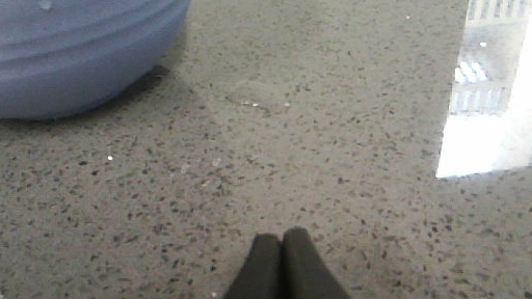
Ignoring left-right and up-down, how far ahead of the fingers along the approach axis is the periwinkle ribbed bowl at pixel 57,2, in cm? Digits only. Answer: 7
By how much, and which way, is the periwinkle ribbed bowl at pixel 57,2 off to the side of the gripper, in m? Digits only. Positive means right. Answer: -0.07
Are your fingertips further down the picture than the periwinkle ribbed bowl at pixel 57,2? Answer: yes
